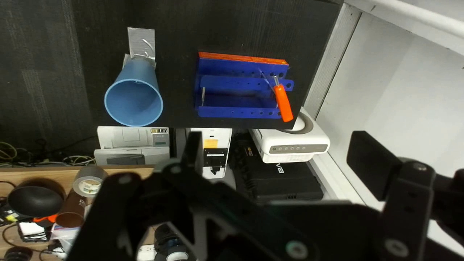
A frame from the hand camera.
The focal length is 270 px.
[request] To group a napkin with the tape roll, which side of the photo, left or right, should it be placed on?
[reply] left
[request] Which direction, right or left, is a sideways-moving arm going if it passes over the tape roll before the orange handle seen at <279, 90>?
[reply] right
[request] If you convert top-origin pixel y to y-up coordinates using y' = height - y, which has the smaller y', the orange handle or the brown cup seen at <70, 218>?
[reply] the brown cup
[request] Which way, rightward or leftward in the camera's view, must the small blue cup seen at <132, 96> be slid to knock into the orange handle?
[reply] rightward
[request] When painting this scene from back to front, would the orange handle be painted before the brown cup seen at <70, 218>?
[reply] no
